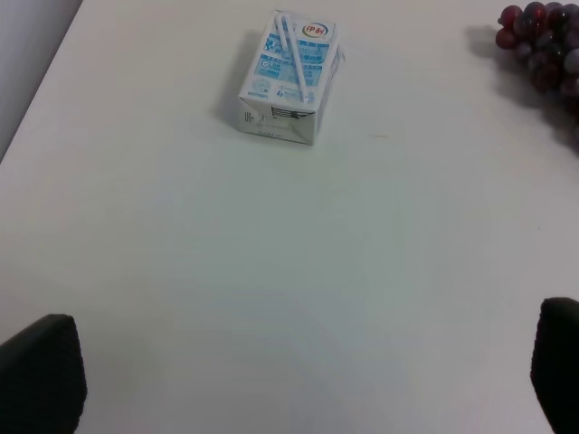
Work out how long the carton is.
Estimated 107 mm.

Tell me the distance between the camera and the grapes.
It's roughly 451 mm from the lens.

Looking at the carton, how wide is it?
About 65 mm across.

